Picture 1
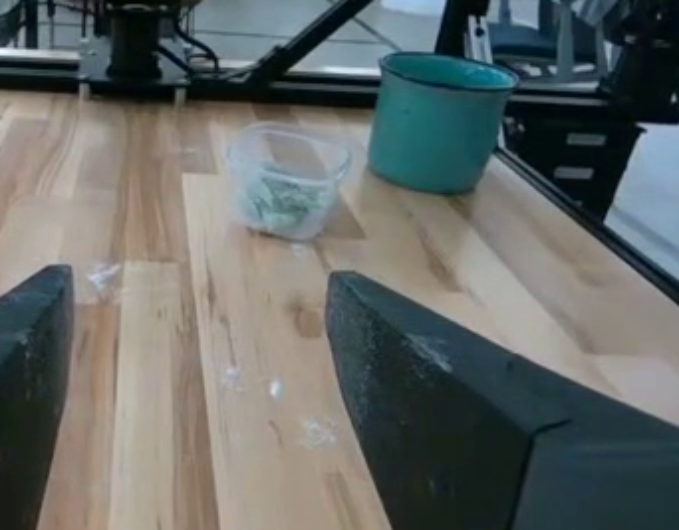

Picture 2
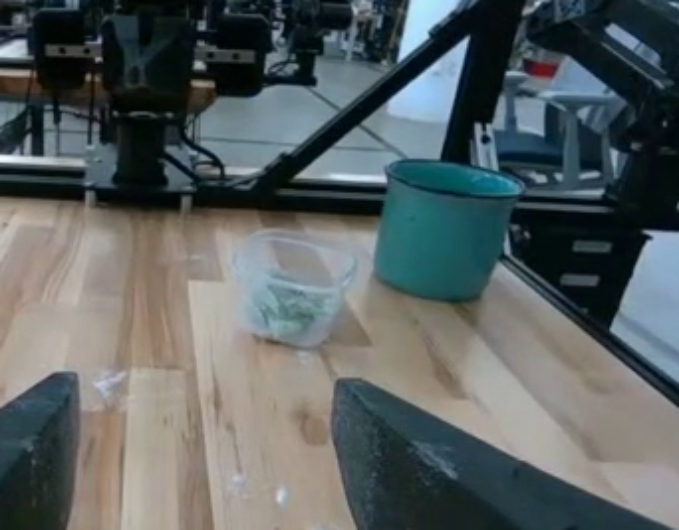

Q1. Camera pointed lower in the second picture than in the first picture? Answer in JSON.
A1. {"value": "no"}

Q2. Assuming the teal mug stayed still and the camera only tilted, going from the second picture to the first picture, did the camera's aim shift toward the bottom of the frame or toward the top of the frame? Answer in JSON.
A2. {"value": "toward the bottom of the frame"}

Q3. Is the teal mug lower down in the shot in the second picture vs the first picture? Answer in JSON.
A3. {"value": "yes"}

